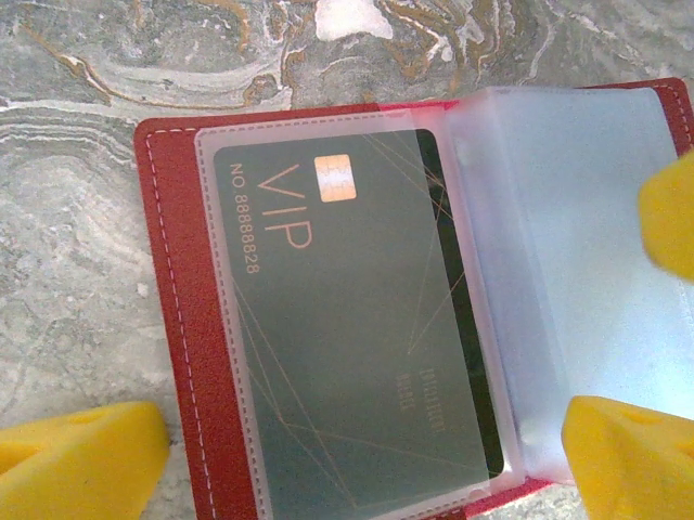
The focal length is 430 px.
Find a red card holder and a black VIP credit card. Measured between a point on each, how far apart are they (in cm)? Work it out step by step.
Red card holder: pixel (222, 476), depth ≈ 8.7 cm
Black VIP credit card: pixel (374, 414), depth ≈ 9.5 cm
Gap across the image ≈ 3.3 cm
Depth gap = 9.5 - 8.7 = 0.8 cm
Straight-line distance = sqrt(gap across the image^2 + depth gap^2) = sqrt(3.3^2 + 0.8^2) = 3.4 cm
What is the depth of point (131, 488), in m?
0.085
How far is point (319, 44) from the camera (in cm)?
11.2
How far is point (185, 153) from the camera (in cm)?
9.3
